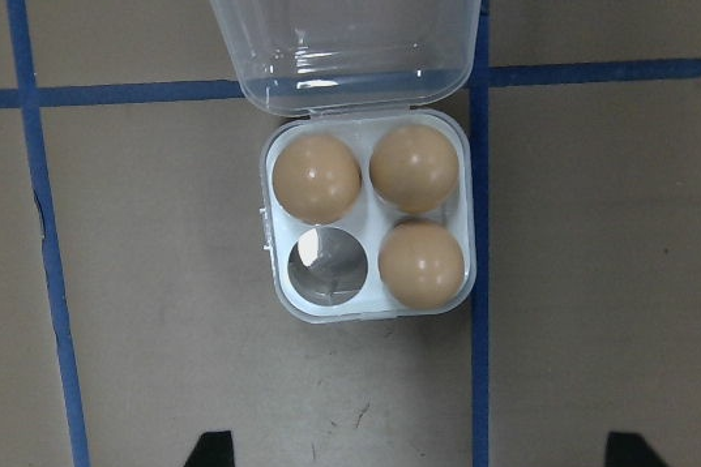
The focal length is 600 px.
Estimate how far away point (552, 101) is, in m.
0.317
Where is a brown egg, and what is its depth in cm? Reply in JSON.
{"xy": [316, 179], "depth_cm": 26.9}
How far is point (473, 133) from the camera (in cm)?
32.0
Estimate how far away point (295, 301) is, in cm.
31.0
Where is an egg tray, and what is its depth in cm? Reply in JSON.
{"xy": [371, 218], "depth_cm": 30.0}
